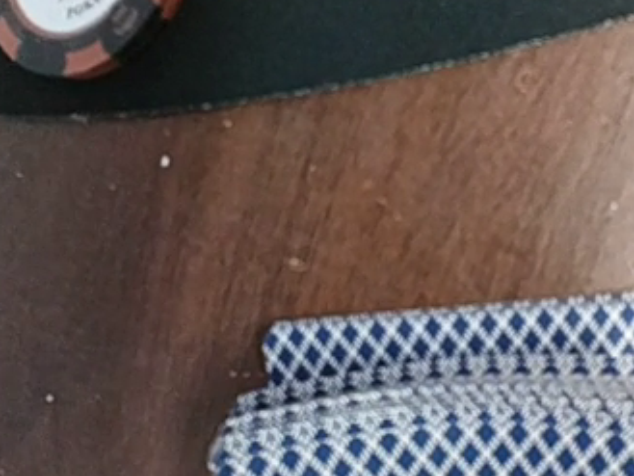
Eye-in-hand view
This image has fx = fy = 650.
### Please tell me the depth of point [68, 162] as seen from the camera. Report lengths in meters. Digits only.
0.111

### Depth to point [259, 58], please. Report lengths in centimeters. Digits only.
9.7

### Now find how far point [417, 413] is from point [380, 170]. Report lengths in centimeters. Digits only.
4.0

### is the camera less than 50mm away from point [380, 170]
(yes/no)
No.

